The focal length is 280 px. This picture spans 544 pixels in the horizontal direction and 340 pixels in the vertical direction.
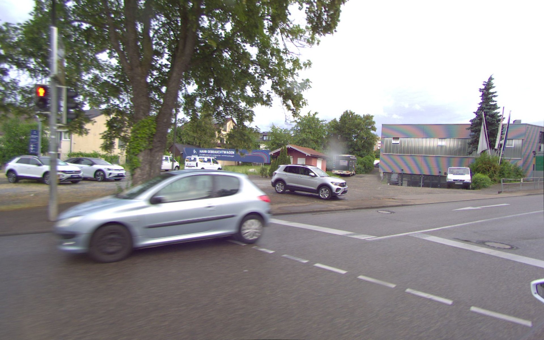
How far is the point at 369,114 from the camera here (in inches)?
2443

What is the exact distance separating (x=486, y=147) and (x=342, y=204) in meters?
37.1

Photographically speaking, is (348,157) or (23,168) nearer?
(23,168)

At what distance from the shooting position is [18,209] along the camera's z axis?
290 inches

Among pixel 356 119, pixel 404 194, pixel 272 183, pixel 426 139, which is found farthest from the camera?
pixel 356 119

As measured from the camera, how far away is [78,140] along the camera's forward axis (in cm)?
3633

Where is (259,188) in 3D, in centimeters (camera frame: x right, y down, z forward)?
(-31, 33, 583)

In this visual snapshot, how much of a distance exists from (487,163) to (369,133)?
30267 mm

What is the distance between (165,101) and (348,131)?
2253 inches

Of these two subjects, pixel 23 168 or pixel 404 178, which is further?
pixel 404 178

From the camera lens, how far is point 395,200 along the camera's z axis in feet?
41.7

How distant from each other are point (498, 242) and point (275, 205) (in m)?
5.07

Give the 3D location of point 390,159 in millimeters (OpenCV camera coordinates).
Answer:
(17547, -1742, 42137)

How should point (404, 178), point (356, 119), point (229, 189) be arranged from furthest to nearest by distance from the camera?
point (356, 119), point (404, 178), point (229, 189)

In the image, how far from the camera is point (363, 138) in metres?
60.2

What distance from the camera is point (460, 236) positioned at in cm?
663

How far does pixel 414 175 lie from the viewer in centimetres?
4091

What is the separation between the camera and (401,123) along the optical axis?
41440 mm

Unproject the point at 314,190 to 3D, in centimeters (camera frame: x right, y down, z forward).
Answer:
(208, 89, 1421)

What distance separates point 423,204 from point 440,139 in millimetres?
32682

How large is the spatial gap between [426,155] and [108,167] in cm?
3947

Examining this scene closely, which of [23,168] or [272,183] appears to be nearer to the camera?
[272,183]

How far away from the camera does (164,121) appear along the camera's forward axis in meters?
9.49
